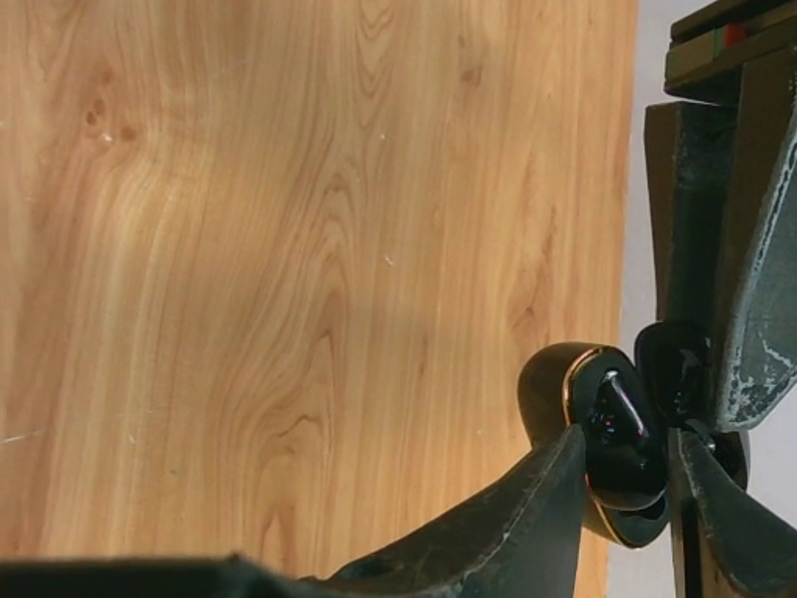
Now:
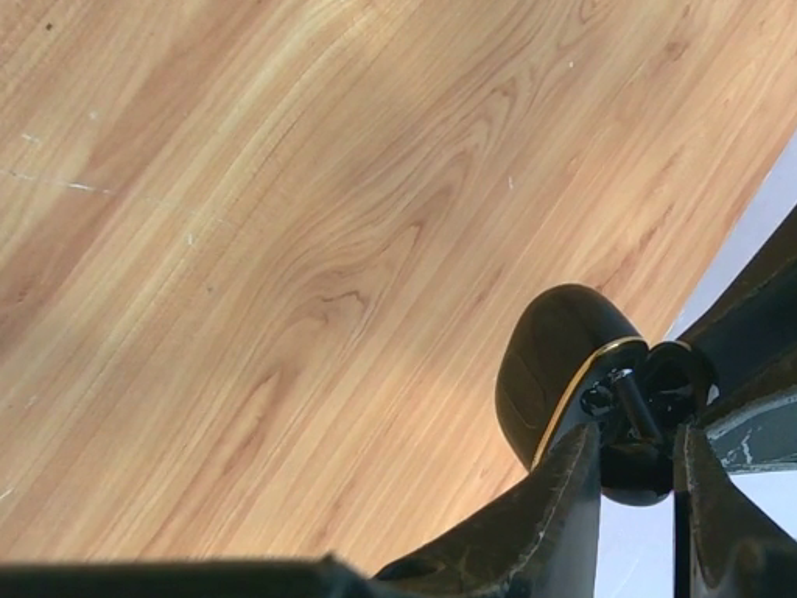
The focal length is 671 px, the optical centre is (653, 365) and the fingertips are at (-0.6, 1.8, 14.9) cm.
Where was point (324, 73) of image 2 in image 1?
[166, 250]
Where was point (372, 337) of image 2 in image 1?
[343, 445]
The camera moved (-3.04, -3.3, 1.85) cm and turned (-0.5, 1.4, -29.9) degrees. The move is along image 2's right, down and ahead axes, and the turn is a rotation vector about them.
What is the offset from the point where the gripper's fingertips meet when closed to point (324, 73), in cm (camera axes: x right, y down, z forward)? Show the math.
In image 1: (166, 250)
Lens distortion: small
With the camera's turn undone = (166, 250) rotated by (0.5, -1.4, 29.9) degrees = (267, 6)
Shift in y = 6 - 73 = -67 px
Pixels from centre = 6 - 365 = -359 px
Depth = (focal length * move down - pixels from centre * move ahead) / shift = (671 * (-3.3) - (-359) * 1.85) / (-67) = (-2214.3 - (-664.15)) / (-67) = -1550.15 / (-67) = 23.1 cm
Right of the camera ≈ -11.5 cm
Down from the camera ≈ -10.1 cm
Offset = (right, down, depth) - fingertips = (-11.5, -10.1, 23.1) - (-0.6, 1.8, 14.9) = (-10.9, -11.9, 8.2) cm
Is that point where the fingertips would close? no
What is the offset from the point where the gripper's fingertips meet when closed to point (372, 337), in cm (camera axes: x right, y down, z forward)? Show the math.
In image 1: (343, 445)
Lens distortion: small
With the camera's turn undone = (343, 445) rotated by (0.5, -1.4, 29.9) degrees = (326, 269)
Shift in y = 269 - 337 = -68 px
Pixels from centre = 269 - 365 = -96 px
Depth = (focal length * move down - pixels from centre * move ahead) / shift = (671 * (-3.3) - (-96) * 1.85) / (-68) = (-2214.3 - (-177.6)) / (-68) = -2036.7 / (-68) = 30.0 cm
Right of the camera = (x - centre x) * depth / focal length = (372 - 653) * 30.0 / 671 = -12.6 cm
Down from the camera = (y - centre y) * depth / focal length = (337 - 365) * 30.0 / 671 = -1.3 cm
Offset = (right, down, depth) - fingertips = (-12.6, -1.3, 30.0) - (-0.6, 1.8, 14.9) = (-12.0, -3.1, 15.1) cm
Is that point where the fingertips would close? no
